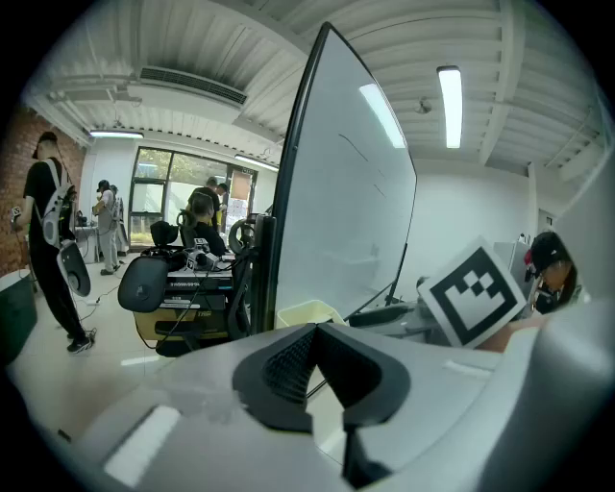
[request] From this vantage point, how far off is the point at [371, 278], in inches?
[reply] 23.1 in
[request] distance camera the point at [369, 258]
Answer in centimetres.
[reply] 51.3 cm
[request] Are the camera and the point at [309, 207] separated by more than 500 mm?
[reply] nope
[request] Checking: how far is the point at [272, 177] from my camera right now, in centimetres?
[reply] 382.4 cm
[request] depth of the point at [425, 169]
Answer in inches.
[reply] 74.1 in
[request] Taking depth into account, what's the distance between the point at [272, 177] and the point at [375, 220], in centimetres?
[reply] 404.6 cm
